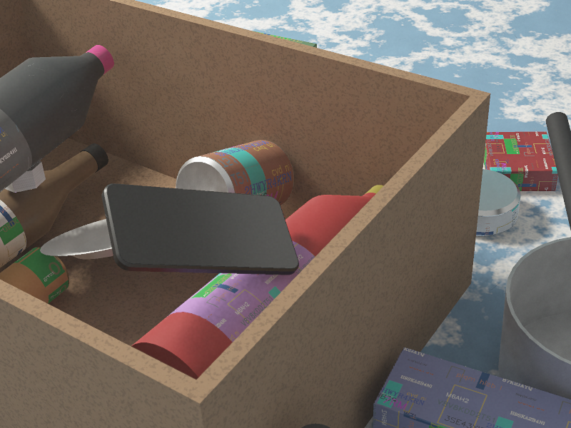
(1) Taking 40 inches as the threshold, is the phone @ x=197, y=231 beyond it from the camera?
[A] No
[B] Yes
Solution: A
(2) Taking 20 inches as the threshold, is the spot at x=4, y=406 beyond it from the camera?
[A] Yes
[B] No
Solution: A
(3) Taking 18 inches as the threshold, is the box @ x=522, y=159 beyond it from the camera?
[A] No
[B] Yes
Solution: B
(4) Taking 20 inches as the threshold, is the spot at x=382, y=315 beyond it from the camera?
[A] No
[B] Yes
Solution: B
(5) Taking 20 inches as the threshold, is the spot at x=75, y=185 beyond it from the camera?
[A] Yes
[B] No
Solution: A
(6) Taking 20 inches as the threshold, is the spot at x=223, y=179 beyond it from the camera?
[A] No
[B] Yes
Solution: B
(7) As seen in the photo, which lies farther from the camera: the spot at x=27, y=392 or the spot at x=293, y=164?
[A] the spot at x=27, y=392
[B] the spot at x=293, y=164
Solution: B
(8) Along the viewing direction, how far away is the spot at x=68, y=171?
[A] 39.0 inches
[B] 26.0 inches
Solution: A
